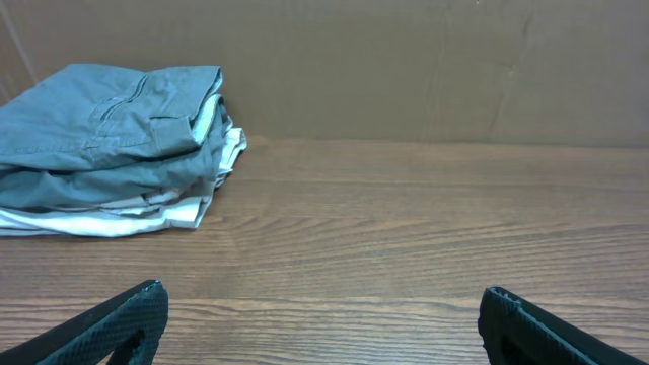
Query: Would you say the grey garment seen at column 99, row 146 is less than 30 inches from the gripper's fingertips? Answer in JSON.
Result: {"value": true}
